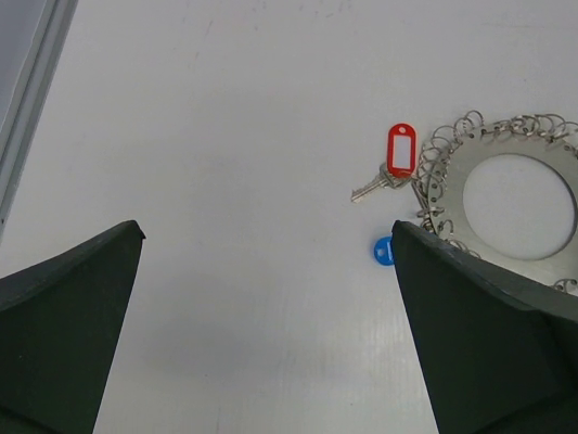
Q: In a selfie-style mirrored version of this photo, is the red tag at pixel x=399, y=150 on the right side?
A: no
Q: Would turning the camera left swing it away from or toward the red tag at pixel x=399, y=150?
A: away from
